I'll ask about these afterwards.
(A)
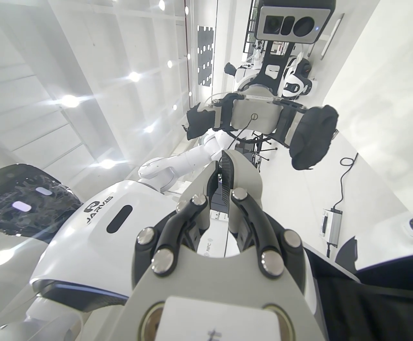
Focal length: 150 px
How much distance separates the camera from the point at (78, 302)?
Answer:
~1.0 ft.
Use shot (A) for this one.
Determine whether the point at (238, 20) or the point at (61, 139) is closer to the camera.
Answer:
The point at (61, 139).
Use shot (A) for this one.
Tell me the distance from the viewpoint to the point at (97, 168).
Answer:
~14.4 ft.
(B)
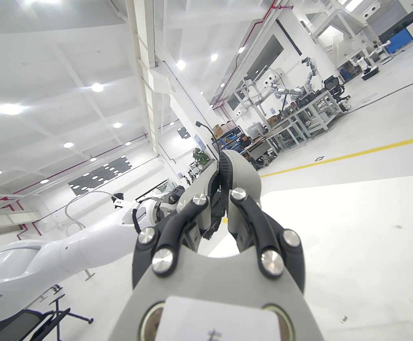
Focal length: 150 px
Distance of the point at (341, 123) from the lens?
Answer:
~10.6 ft.
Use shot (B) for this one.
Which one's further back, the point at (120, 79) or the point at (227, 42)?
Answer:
The point at (227, 42).
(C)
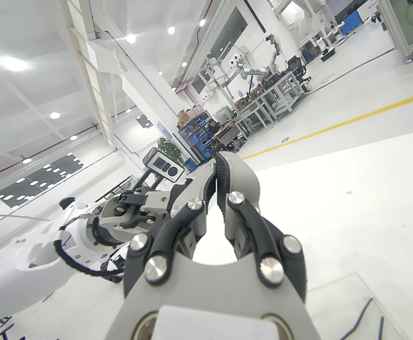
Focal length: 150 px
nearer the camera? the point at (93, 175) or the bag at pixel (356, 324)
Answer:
The bag at pixel (356, 324).
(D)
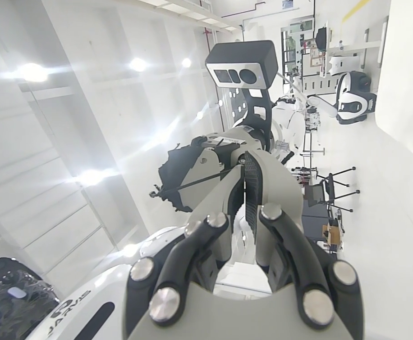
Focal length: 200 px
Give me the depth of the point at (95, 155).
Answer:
~13.1 ft.
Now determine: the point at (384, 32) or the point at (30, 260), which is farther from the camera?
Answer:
The point at (30, 260).
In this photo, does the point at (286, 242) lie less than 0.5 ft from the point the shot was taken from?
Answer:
Yep.
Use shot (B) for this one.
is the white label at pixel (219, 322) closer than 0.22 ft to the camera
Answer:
Yep.
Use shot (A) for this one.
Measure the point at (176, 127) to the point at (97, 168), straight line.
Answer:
~11.1 ft.
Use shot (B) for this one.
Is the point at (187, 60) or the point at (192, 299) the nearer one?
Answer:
The point at (192, 299).
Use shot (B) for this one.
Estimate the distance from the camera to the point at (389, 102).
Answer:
~8.6 ft.
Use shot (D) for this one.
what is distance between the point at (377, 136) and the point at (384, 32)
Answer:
~3.6 ft.
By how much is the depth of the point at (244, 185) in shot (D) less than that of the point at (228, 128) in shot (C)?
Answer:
13.0 ft.
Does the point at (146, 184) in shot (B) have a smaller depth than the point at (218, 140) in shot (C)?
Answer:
Nope.
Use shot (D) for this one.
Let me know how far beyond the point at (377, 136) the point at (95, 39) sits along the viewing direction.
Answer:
~5.1 ft.
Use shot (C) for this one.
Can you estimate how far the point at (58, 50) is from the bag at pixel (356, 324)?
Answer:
~16.2 ft.
